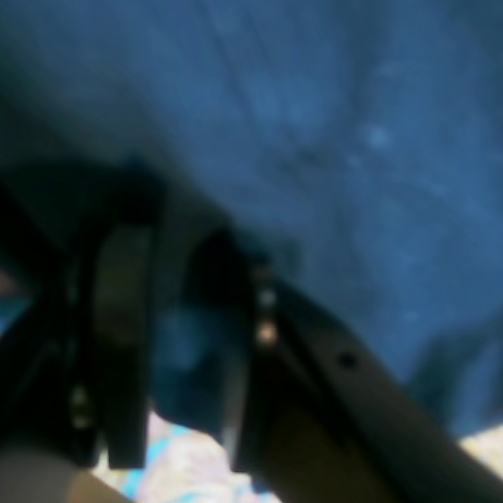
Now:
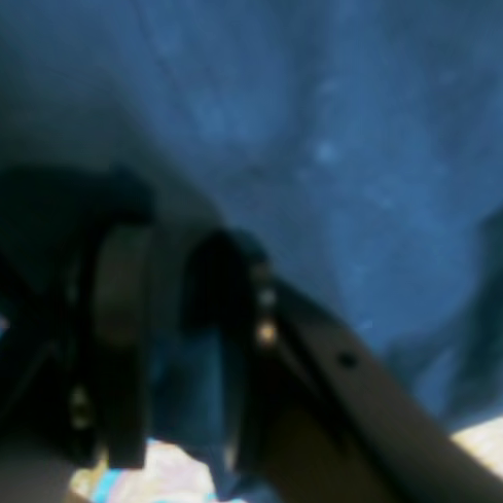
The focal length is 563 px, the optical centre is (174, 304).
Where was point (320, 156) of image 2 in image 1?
[373, 141]
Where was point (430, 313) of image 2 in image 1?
[475, 303]
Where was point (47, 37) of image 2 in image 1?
[97, 13]
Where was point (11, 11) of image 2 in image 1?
out of view
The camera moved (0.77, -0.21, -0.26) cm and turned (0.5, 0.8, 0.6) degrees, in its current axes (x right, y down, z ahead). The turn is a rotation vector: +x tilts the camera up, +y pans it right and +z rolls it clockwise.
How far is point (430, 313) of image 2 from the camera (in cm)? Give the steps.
In image 1: (475, 303)
Lens distortion: small
Without the rotation = (475, 303) rotated by (-0.5, -0.8, -0.6) degrees = (465, 305)
Parallax in x = 465 - 430 = 35 px
Pixels from centre = 465 - 174 = 291 px
Depth = (focal length * move right - pixels from centre * move ahead) / parallax = (563 * 0.77 - 291 * (-0.26)) / 35 = (433.51 - (-75.66)) / 35 = 509.17 / 35 = 14.5 cm
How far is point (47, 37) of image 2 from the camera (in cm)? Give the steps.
In image 1: (97, 13)
Lens distortion: small
Without the rotation = (97, 13) rotated by (-0.5, -0.8, -0.6) degrees = (86, 19)
Parallax in x = 86 - 47 = 39 px
Pixels from centre = 86 - 174 = -88 px
Depth = (focal length * move right - pixels from centre * move ahead) / parallax = (563 * 0.77 - (-88) * (-0.26)) / 39 = (433.51 - 22.88) / 39 = 410.63 / 39 = 10.5 cm
